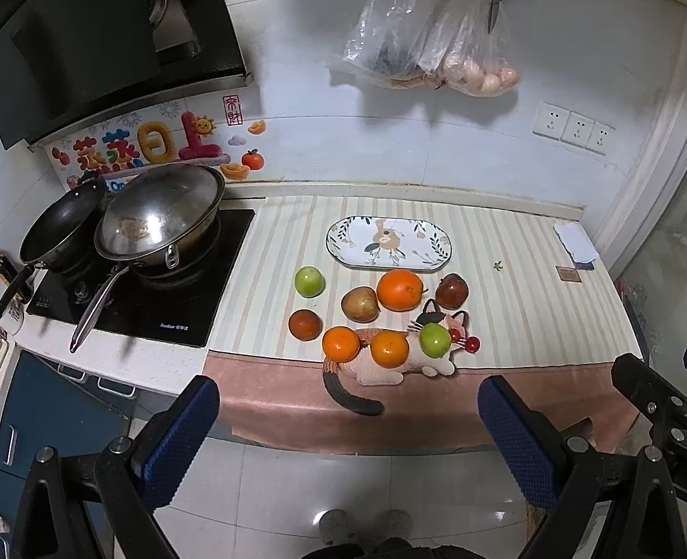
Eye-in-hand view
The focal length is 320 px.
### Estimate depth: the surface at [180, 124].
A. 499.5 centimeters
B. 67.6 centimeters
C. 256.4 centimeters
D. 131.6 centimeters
B. 67.6 centimeters

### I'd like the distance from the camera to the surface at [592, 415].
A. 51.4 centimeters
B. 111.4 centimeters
A. 51.4 centimeters

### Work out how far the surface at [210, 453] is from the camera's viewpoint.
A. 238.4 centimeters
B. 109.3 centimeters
B. 109.3 centimeters

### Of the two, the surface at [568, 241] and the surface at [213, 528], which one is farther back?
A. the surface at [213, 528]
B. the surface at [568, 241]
A. the surface at [213, 528]

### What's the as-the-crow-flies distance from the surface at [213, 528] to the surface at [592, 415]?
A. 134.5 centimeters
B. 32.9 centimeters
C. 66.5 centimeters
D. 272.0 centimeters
A. 134.5 centimeters

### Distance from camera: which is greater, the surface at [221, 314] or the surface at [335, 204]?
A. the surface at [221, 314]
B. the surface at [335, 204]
B. the surface at [335, 204]

